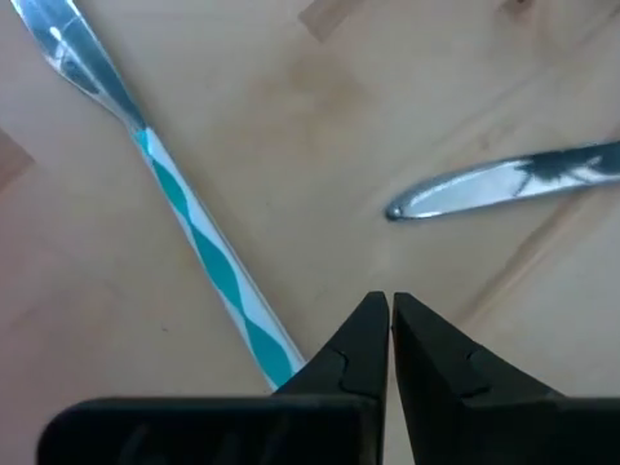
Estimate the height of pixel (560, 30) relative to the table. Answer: Its height is 0.0 cm.
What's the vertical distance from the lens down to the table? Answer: It's 14.9 cm up.
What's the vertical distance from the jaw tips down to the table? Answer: I'd estimate 4.4 cm.
